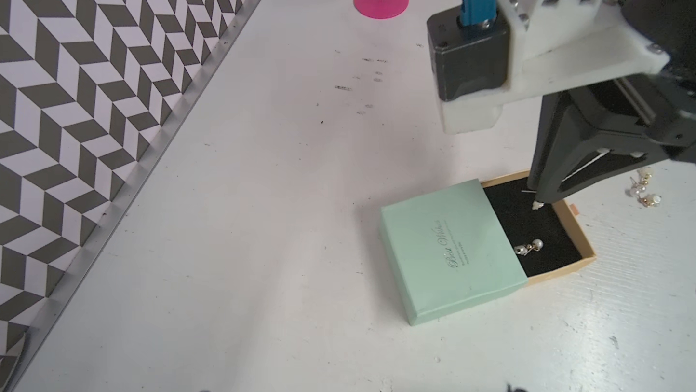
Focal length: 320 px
Is the mint-green jewelry box at pixel (453, 259) too wide for gripper fingers that max out at 17 cm? Write 1 for yes and 0 for no. 0
Determine whether the earring at pixel (524, 248) must move left or right to become horizontally centred in the image. Left
